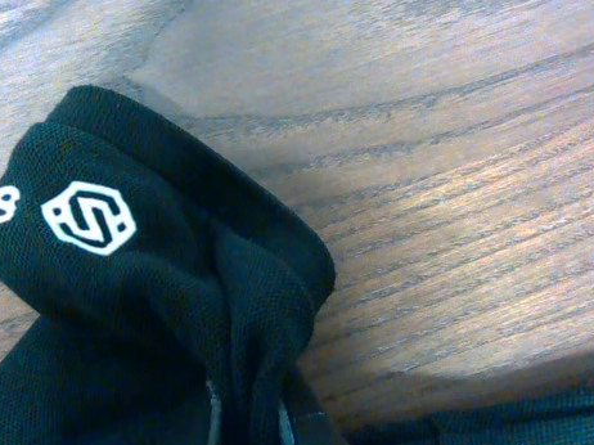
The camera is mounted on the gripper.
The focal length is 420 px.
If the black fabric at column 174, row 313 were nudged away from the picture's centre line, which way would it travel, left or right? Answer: left
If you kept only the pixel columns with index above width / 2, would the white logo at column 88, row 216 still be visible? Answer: no
